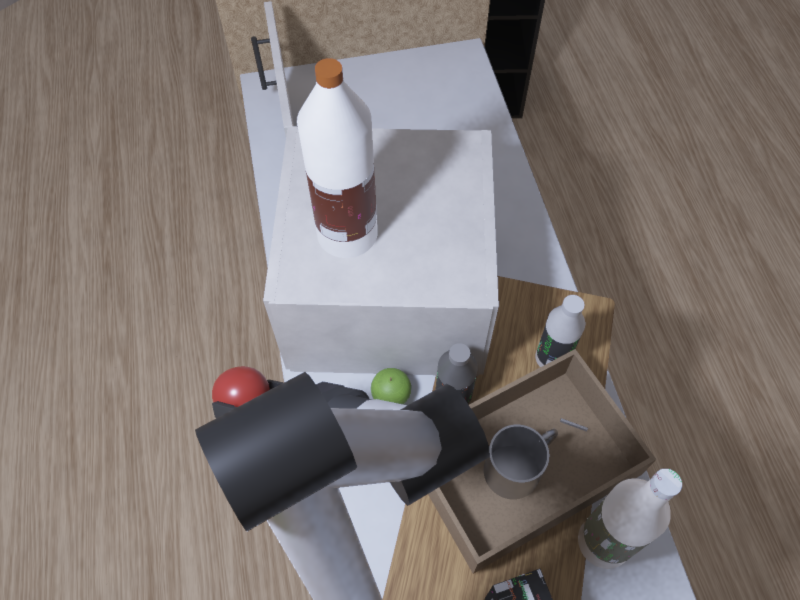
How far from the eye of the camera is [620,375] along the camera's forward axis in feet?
6.15

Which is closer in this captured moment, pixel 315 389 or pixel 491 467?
pixel 315 389

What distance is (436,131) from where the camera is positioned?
117.7 centimetres

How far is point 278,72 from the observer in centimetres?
124.4

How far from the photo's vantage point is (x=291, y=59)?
155.3cm

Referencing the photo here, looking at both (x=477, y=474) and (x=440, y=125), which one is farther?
(x=440, y=125)

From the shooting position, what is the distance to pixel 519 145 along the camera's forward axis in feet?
4.78

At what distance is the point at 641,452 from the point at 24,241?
177.2 cm

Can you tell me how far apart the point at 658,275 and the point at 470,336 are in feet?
3.66

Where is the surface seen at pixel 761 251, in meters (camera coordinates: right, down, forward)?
(1.002, -0.134, 2.060)

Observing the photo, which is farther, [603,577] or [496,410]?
[496,410]

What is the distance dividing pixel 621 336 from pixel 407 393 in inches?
37.89

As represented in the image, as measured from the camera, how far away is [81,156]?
7.360ft

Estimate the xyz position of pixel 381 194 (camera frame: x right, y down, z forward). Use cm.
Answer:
(-2.8, -15.8, 111.5)

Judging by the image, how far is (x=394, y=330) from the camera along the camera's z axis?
108.0cm

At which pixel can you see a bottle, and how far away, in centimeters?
(561, 330), 110.1 centimeters

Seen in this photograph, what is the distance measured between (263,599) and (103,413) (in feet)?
2.00

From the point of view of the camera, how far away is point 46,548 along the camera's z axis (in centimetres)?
167.1
